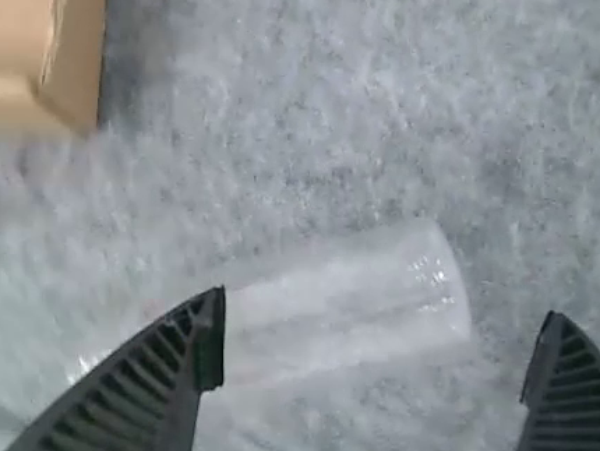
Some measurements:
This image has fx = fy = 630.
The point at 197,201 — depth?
I'd say 21.5 cm.

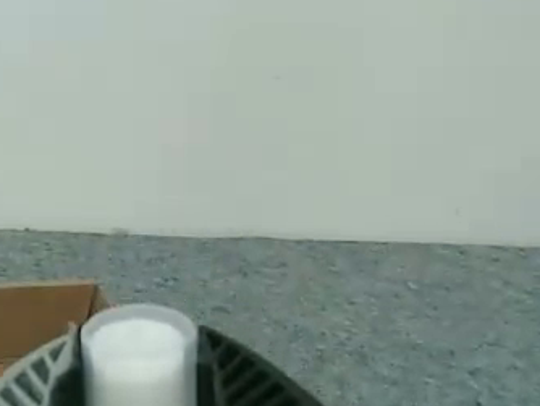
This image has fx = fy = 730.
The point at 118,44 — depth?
I'd say 53.3 cm.

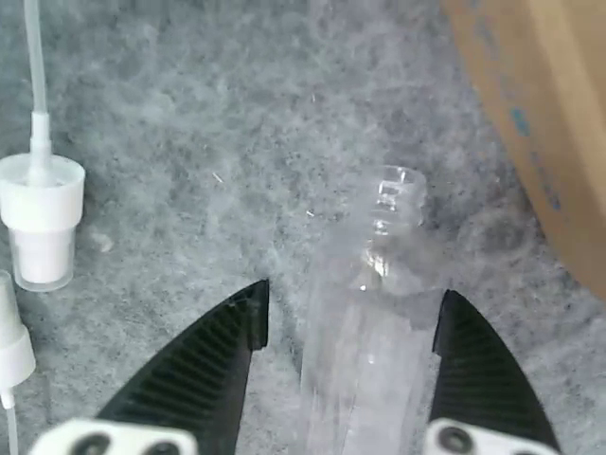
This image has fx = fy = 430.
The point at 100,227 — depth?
I'd say 14.6 cm.

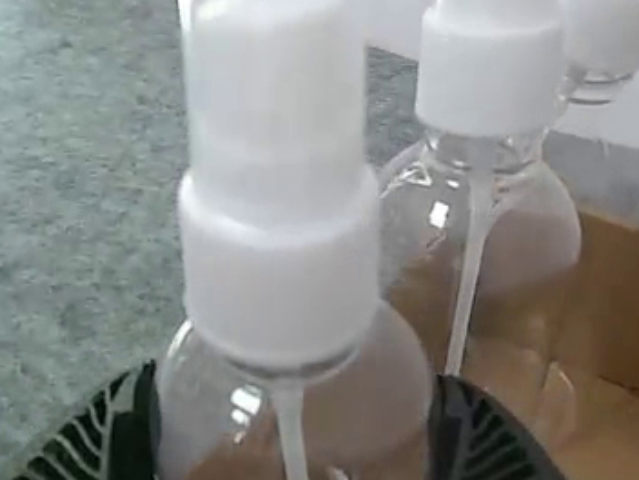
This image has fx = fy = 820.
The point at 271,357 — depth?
I'd say 10.3 cm.

